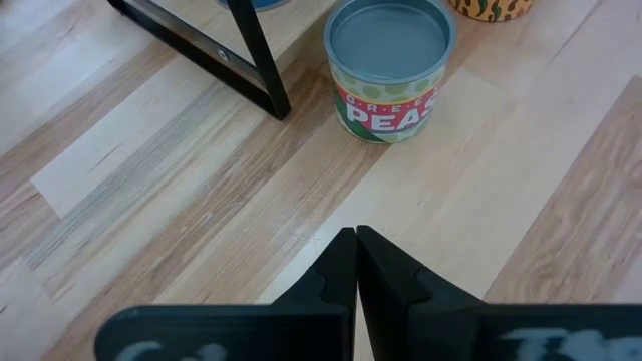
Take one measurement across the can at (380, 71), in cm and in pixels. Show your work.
Actual size ≈ 5.5 cm
Opposite edges: (331, 71), (444, 71)
Size in the image = 444 - 331 = 113 px
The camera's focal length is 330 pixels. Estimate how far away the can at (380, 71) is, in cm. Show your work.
Distance from the camera = focal length * actual size / size in the image = 330 * 5.5 / 113 = 16.1 cm
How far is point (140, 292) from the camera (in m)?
0.18
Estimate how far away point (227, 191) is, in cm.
20.1
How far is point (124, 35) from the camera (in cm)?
26.5
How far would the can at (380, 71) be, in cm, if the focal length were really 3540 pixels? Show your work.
Distance from the camera = focal length * actual size / size in the image = 3540 * 5.5 / 113 = 172.3 cm
